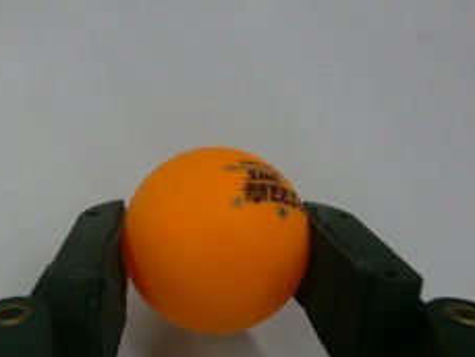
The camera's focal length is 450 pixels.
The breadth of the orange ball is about 32 mm.
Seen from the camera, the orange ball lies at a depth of 69 mm.
